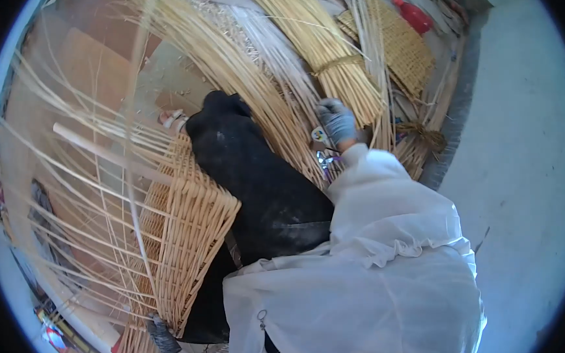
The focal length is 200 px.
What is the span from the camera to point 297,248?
0.365 m

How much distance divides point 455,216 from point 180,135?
72.0 cm

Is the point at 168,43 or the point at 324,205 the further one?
the point at 168,43

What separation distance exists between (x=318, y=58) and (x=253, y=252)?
2.061ft

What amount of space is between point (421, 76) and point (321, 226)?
88.6 cm

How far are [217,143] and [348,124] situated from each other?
0.861 feet

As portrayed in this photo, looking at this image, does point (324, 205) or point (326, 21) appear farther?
point (326, 21)

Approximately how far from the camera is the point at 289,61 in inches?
27.28

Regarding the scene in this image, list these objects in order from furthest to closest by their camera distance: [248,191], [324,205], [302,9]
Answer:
[302,9] > [324,205] > [248,191]

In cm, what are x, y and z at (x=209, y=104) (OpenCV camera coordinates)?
(-15.0, -14.5, 36.8)

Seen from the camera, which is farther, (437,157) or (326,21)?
(437,157)

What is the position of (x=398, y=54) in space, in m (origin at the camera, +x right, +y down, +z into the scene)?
(0.532, -0.555, 0.672)

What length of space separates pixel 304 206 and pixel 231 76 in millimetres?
580

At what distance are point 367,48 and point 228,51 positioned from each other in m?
0.570

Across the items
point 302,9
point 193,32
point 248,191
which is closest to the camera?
point 248,191

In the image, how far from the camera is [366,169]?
0.347 metres

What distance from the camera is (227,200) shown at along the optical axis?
30.6 centimetres

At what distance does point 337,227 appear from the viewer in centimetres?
37.4

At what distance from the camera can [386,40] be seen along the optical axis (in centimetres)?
67.1

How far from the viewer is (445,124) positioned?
0.751 metres

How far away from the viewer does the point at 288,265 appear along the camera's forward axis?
1.174 feet

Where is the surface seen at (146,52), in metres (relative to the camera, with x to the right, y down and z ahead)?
(-0.662, -0.591, 0.655)

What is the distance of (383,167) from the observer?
0.347 m
